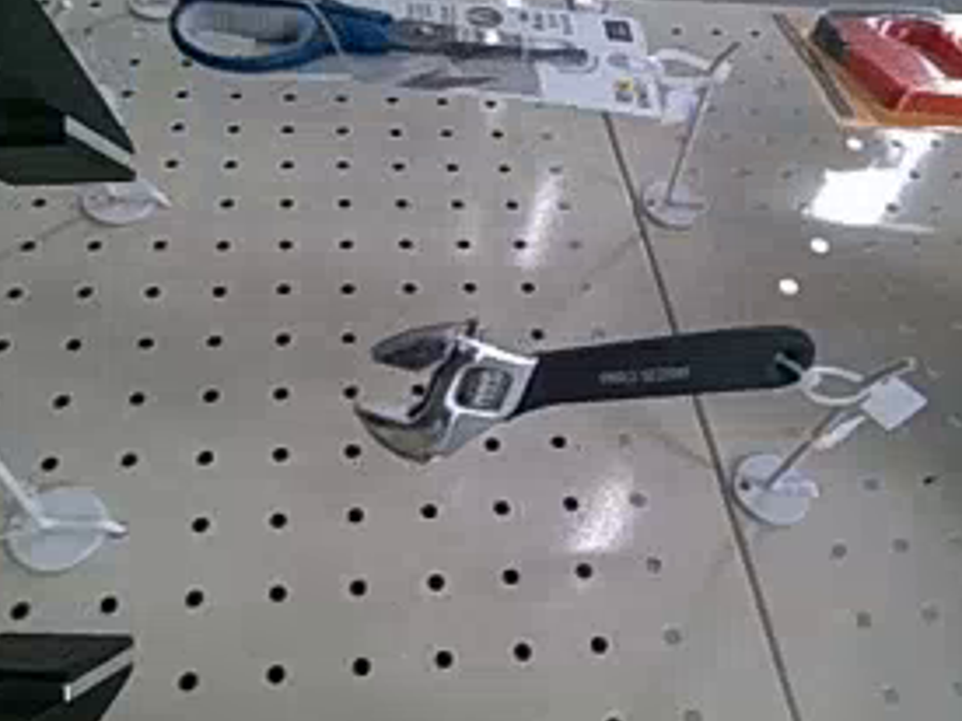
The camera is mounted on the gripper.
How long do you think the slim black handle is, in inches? 3.5 inches.
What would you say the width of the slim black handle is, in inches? 0.7 inches.
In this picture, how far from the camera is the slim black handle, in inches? 9.2 inches.
